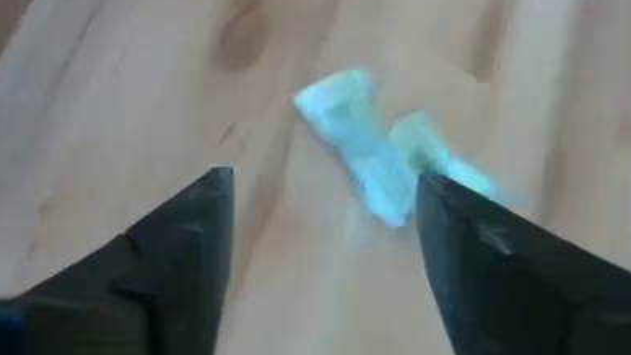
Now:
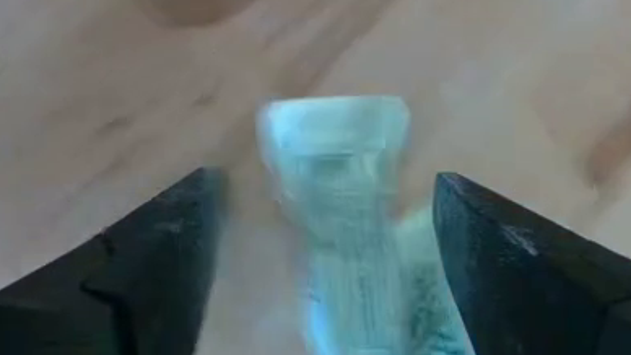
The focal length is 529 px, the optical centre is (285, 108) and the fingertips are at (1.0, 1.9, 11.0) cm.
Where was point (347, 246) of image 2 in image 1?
[373, 155]
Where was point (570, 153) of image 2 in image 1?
[460, 62]
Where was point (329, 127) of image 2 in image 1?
[332, 94]
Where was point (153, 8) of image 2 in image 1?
[221, 66]
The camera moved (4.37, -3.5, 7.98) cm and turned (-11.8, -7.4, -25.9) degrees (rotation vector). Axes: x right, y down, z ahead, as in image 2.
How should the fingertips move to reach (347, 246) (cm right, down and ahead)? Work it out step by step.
In image 1: (373, 155)
Lens distortion: small
Without the rotation = (373, 155) rotated by (11.8, 7.4, 25.9) degrees = (437, 99)
Disparity in y = 99 - 246 = -147 px
Pixels from centre = 99 - 108 = -9 px
Depth = (focal length * move down - pixels from centre * move ahead) / disparity = (529 * (-3.5) - (-9) * 7.98) / (-147) = (-1851.5 - (-71.82)) / (-147) = -1779.68 / (-147) = 12.1 cm
Right of the camera = (x - centre x) * depth / focal length = (347 - 285) * 12.1 / 529 = 1.4 cm
Down from the camera = (y - centre y) * depth / focal length = (246 - 108) * 12.1 / 529 = 3.2 cm
Offset = (right, down, depth) - fingertips = (1.4, 3.2, 12.1) - (1.0, 1.9, 11.0) = (0.4, 1.3, 1.1) cm
Is that point where the fingertips would close? maybe
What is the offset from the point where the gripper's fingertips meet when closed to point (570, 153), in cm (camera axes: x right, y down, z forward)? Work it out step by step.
In image 1: (460, 62)
Lens distortion: small
Without the rotation = (460, 62) rotated by (11.8, 7.4, 25.9) degrees = (571, 52)
Disparity in y = 52 - 153 = -101 px
Pixels from centre = 52 - 108 = -56 px
Depth = (focal length * move down - pixels from centre * move ahead) / disparity = (529 * (-3.5) - (-56) * 7.98) / (-101) = (-1851.5 - (-446.88)) / (-101) = -1404.62 / (-101) = 13.9 cm
Right of the camera = (x - centre x) * depth / focal length = (570 - 285) * 13.9 / 529 = 7.5 cm
Down from the camera = (y - centre y) * depth / focal length = (153 - 108) * 13.9 / 529 = 1.2 cm
Offset = (right, down, depth) - fingertips = (7.5, 1.2, 13.9) - (1.0, 1.9, 11.0) = (6.5, -0.7, 2.9) cm
Is that point where the fingertips would close? no
